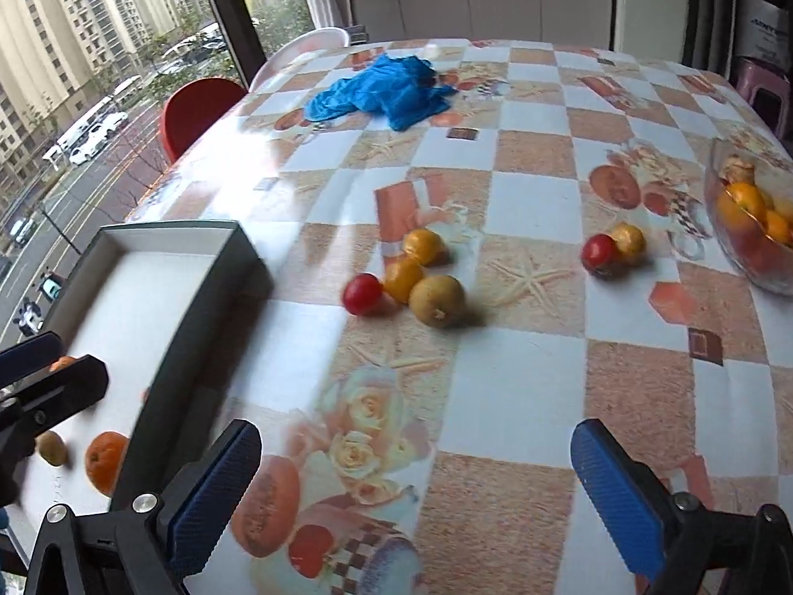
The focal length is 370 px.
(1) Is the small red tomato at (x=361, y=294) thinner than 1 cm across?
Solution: No.
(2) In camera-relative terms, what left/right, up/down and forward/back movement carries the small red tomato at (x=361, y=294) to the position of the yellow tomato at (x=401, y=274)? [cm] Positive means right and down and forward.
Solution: [2.0, -1.0, 0.2]
